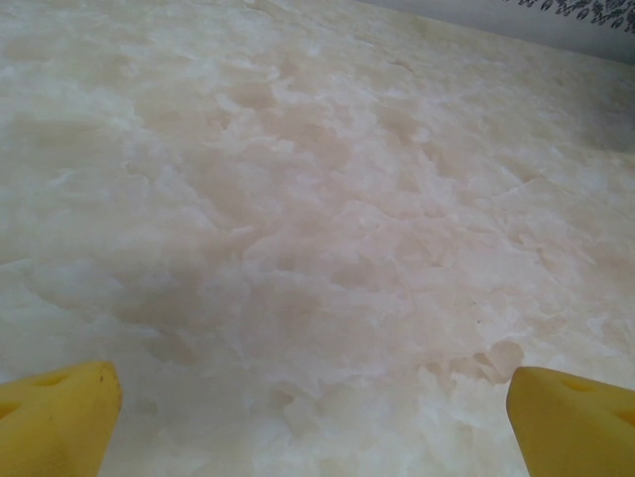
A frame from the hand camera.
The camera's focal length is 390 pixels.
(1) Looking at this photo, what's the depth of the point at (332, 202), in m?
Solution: 0.288 m
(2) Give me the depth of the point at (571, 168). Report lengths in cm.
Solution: 38.9 cm
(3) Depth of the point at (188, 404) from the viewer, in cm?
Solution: 19.5 cm
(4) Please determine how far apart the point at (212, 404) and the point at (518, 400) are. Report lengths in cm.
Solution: 15.2 cm
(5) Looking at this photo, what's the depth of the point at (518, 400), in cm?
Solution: 9.1 cm
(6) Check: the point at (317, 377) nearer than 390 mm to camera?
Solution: yes
